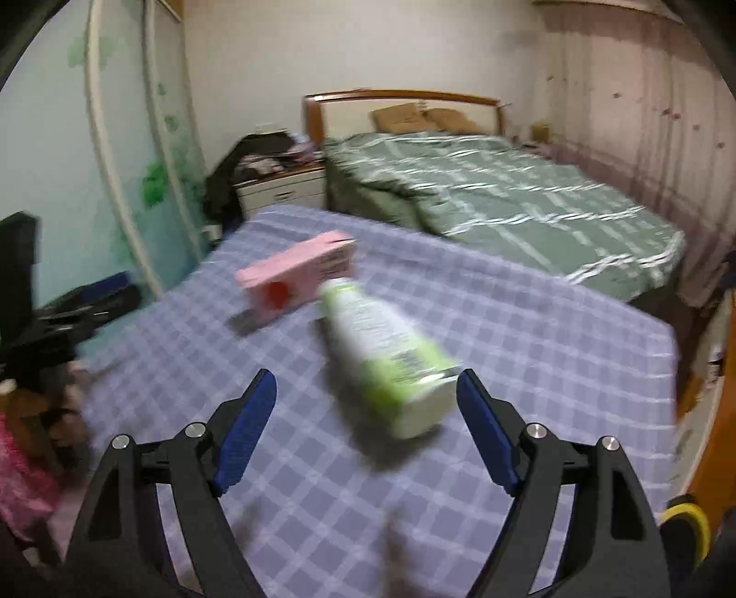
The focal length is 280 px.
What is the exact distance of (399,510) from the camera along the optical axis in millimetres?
141

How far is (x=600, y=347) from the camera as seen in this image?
0.207 meters

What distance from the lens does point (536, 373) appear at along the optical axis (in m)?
0.208

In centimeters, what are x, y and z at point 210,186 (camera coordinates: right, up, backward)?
(-113.0, 83.9, -171.7)

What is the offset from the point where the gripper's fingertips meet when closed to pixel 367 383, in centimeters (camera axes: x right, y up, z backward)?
(0.0, -1.5, -4.4)

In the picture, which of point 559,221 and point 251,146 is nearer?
point 559,221

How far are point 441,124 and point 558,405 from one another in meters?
2.368

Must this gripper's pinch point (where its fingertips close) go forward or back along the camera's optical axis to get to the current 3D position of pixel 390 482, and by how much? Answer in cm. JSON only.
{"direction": "forward", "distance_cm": 2.8}

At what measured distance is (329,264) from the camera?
0.287 metres

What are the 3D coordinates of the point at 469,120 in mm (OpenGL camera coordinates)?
(938, 1620, -2038)

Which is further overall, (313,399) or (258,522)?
(313,399)

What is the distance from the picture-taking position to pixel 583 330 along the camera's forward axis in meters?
0.225

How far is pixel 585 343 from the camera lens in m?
0.215

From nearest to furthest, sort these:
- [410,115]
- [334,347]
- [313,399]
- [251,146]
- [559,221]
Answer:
[313,399]
[334,347]
[559,221]
[251,146]
[410,115]

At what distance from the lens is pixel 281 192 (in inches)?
69.10

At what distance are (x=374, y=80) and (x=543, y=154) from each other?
1.988 metres

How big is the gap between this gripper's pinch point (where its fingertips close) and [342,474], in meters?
0.088

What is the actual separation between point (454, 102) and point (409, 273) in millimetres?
2567

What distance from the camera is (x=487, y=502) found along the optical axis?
13.7 centimetres

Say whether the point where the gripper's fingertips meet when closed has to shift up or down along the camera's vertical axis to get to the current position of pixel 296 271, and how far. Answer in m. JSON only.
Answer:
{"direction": "up", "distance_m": 0.065}

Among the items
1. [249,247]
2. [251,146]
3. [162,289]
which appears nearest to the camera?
[249,247]

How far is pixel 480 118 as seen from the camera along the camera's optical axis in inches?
84.91

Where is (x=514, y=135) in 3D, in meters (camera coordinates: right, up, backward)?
(1.651, 1.840, -2.415)

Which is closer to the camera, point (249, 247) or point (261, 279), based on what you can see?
point (261, 279)

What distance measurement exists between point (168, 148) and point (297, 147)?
0.925 meters

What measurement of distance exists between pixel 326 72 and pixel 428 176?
4.626ft

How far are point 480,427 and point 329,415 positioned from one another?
0.142 metres
